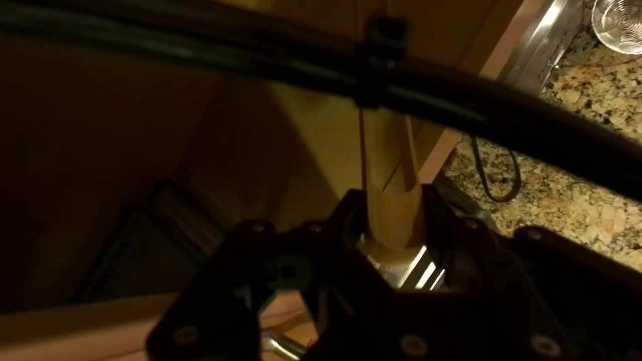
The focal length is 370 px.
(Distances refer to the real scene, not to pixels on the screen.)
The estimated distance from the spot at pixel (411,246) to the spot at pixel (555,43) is 30 in.
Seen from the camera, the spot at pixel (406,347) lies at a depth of 3 in.
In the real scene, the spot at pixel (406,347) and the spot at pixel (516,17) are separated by 12 in, point to point.
